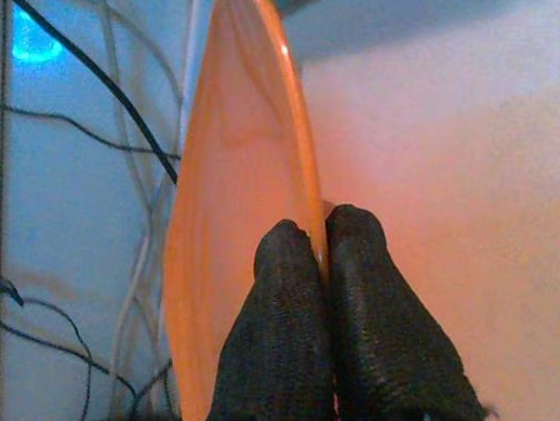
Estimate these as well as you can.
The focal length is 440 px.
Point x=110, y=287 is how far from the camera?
approx. 466 millimeters
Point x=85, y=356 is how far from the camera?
approx. 480 millimeters
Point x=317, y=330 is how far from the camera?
approx. 64 millimeters
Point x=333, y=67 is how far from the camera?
approx. 206 millimeters
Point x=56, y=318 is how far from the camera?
approx. 457 millimeters
